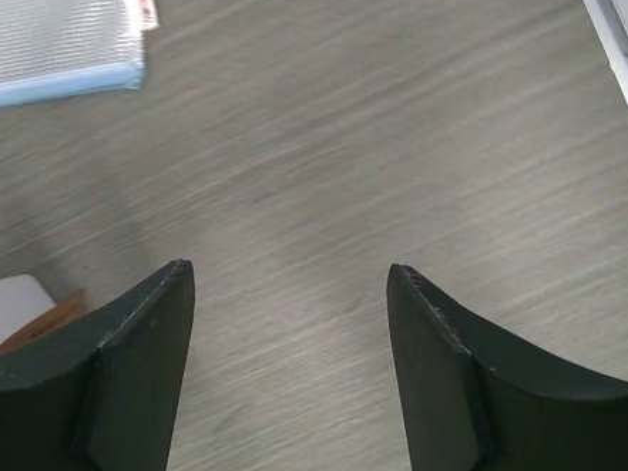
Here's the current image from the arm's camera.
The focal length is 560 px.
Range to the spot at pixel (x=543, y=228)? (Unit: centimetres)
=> 32.5
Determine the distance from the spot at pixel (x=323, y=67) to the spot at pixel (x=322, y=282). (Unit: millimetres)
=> 127
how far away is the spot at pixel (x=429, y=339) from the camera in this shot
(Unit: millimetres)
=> 102
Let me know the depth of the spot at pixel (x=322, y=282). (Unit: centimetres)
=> 33.4
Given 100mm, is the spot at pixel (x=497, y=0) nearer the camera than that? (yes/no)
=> No.
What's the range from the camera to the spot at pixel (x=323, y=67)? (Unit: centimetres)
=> 32.3
